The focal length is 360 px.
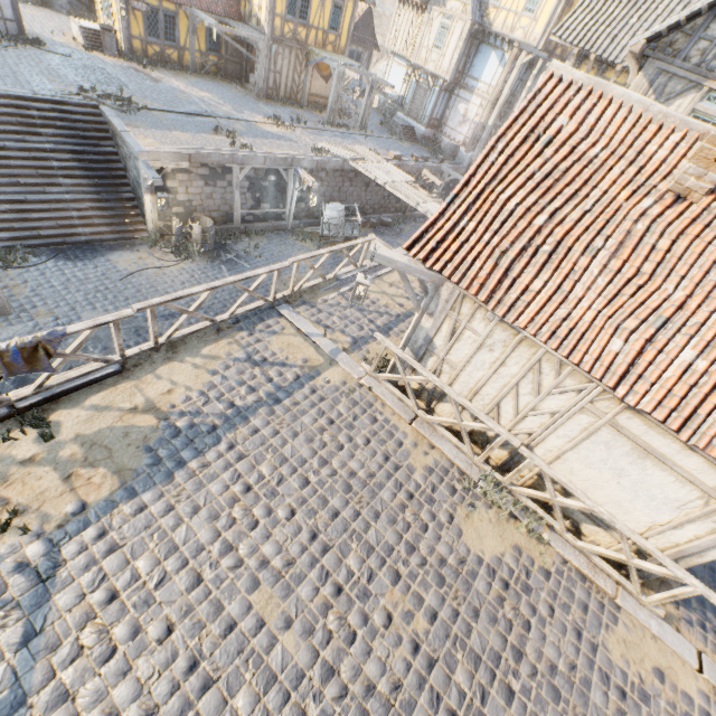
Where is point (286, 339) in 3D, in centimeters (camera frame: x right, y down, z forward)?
(-164, -42, 824)

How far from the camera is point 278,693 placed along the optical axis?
4180 millimetres

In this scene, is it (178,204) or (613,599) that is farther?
(178,204)

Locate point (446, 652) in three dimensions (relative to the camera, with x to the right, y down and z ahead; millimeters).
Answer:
(1231, 4079, 4953)

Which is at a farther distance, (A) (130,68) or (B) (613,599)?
(A) (130,68)

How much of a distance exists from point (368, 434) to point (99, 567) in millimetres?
4466

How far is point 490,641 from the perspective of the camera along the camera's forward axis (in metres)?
5.21

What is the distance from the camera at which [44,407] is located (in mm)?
5602

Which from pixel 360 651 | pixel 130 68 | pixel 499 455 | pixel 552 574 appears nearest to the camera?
pixel 360 651

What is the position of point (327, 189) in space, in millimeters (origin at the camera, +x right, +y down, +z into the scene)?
(-1623, -8884, 18891)

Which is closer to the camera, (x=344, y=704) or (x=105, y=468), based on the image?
(x=344, y=704)

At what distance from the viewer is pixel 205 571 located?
15.7 feet

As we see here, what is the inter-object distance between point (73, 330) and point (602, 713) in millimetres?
9392

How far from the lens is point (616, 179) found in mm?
5875

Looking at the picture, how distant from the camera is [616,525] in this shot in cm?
591

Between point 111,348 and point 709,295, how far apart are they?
44.3ft

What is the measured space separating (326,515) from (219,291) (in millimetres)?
10529

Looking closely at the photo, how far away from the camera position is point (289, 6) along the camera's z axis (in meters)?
19.7

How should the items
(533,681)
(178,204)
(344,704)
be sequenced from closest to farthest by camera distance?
(344,704)
(533,681)
(178,204)

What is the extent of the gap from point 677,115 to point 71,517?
35.6 ft

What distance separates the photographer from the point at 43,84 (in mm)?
13875

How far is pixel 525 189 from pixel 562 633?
7.24m

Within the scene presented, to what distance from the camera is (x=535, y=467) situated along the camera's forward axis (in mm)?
6816
